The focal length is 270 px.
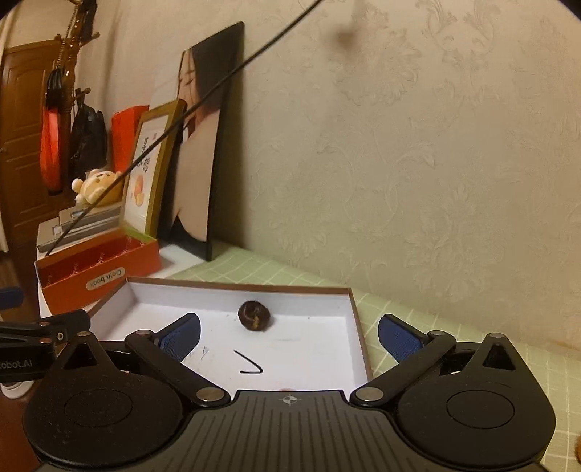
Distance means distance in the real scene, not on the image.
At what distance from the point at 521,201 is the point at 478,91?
0.485 feet

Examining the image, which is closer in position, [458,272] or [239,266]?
[458,272]

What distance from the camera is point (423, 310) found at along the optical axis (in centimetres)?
37.6

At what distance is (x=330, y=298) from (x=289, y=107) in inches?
12.46

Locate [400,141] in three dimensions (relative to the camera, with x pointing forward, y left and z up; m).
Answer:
(0.327, -0.150, 0.149)

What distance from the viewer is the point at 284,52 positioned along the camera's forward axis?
1.243 feet

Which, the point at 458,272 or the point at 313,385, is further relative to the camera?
the point at 458,272

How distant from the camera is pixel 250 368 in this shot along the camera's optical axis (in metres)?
0.27

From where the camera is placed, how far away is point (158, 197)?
0.54m

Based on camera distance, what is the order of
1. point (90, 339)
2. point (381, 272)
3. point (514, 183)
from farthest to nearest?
point (381, 272), point (514, 183), point (90, 339)

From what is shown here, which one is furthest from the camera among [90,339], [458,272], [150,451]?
[458,272]

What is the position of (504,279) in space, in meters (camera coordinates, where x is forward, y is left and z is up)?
(0.283, -0.291, -0.038)

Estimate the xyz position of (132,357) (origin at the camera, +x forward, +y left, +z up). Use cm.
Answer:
(7.6, 5.3, -3.6)

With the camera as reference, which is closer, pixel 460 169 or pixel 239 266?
pixel 460 169

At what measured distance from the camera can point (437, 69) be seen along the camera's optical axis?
0.25 m

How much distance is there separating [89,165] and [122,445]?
131.7cm

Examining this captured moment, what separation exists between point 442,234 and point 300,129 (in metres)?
0.28

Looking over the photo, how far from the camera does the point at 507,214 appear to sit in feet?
0.86

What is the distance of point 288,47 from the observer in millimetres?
369

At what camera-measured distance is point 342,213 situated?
420 millimetres

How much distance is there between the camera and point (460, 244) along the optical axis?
1.032 ft

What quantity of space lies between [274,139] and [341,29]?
0.23 m

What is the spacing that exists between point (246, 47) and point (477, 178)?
0.47 m
